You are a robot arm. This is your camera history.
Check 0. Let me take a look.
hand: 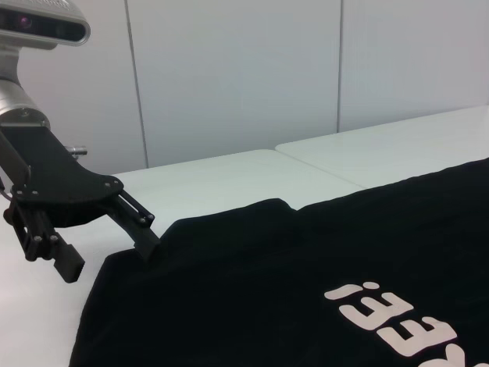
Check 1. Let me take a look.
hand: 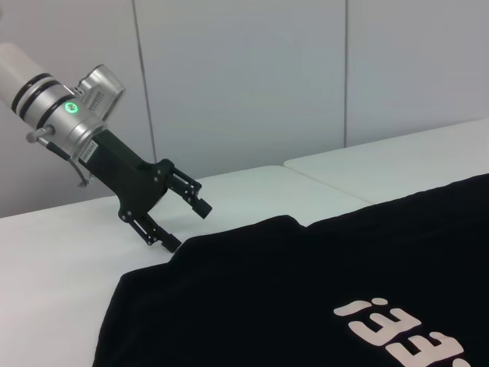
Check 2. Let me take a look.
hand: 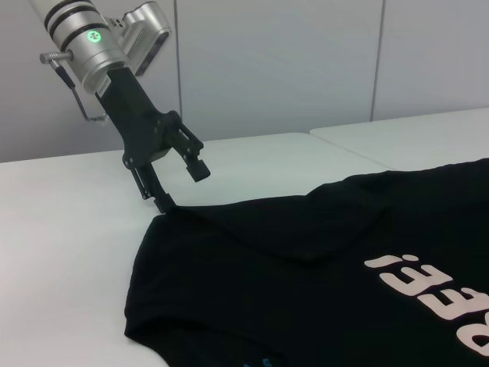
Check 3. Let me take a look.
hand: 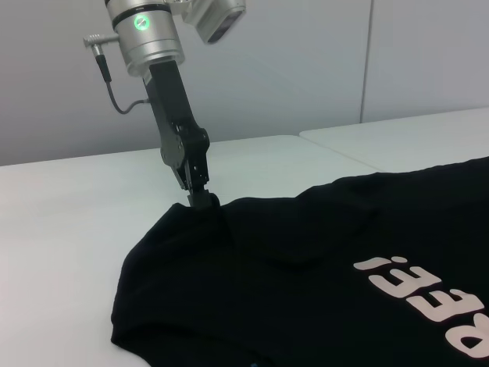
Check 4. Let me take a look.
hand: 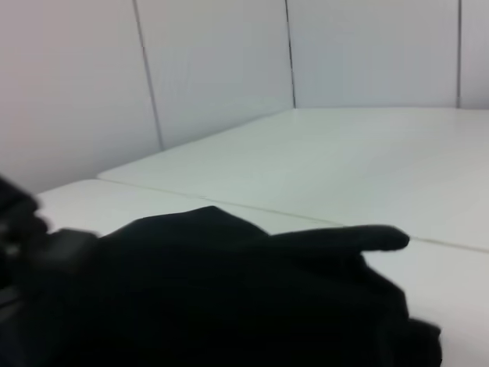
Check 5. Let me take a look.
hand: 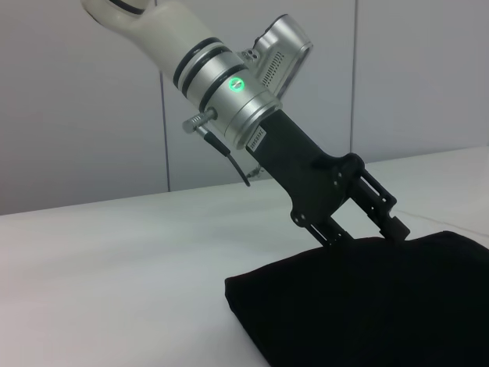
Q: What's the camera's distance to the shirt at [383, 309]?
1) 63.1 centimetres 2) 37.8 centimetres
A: 2
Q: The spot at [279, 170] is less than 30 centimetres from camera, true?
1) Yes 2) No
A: 2
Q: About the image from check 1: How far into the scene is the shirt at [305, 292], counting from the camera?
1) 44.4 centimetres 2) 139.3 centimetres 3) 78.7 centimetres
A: 1
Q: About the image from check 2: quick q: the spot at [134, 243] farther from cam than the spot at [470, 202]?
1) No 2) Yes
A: 1
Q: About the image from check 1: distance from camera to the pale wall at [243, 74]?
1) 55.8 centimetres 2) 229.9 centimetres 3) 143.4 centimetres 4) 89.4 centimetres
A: 4
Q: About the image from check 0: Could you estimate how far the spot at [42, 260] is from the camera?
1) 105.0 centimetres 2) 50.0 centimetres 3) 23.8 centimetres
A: 2
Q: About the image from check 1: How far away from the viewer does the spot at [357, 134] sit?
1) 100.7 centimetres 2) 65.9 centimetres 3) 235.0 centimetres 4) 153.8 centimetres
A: 1
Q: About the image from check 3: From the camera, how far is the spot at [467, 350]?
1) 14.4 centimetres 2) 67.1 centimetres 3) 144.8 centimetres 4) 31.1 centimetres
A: 4
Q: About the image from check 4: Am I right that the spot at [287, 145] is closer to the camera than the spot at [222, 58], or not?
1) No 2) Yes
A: 2
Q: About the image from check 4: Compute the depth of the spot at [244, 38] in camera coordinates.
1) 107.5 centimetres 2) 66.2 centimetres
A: 1
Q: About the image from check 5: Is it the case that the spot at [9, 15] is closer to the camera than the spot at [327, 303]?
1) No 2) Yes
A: 1
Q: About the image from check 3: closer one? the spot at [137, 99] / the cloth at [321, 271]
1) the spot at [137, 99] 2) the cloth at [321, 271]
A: 2
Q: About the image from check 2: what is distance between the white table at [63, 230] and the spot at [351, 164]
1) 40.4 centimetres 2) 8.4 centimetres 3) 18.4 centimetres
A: 1
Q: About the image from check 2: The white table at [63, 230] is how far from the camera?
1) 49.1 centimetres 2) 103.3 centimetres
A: 1
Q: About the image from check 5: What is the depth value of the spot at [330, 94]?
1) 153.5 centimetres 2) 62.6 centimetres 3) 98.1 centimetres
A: 3
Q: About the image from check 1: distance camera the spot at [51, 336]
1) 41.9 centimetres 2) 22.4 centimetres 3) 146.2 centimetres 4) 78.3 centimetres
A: 1
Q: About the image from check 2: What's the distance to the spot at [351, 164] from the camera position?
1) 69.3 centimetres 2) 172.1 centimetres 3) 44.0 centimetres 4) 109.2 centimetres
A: 1
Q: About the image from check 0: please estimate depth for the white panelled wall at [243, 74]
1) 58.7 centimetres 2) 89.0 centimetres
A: 2
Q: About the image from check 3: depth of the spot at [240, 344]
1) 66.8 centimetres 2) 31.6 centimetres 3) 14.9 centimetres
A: 2
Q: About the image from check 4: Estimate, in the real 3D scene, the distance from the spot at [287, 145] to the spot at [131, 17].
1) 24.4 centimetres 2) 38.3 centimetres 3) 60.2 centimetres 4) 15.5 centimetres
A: 2
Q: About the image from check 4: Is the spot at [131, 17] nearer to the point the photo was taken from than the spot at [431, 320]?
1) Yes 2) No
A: 2
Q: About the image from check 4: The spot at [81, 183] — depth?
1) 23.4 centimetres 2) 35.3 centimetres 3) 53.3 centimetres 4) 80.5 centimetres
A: 4
